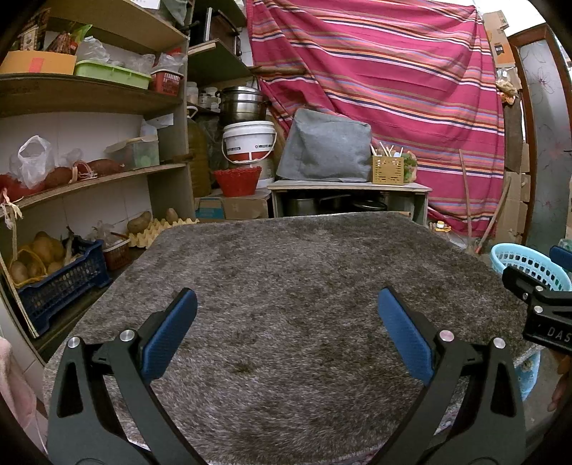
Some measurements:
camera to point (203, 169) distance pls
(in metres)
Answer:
Roughly 1.060 metres.
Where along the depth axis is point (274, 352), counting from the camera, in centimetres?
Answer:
The camera is 20.5 centimetres from point (274, 352).
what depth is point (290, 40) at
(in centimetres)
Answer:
102.9 centimetres.
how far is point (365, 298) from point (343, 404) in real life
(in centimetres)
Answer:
The distance is about 16.1 centimetres.
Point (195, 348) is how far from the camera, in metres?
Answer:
Around 0.206 metres.
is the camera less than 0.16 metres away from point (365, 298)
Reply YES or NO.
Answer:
NO
